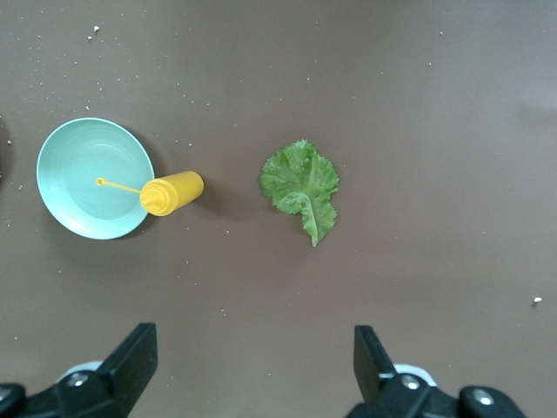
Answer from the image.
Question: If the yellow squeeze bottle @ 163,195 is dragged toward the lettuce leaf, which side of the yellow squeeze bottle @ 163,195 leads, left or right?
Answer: right

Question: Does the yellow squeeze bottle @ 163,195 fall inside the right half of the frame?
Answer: no

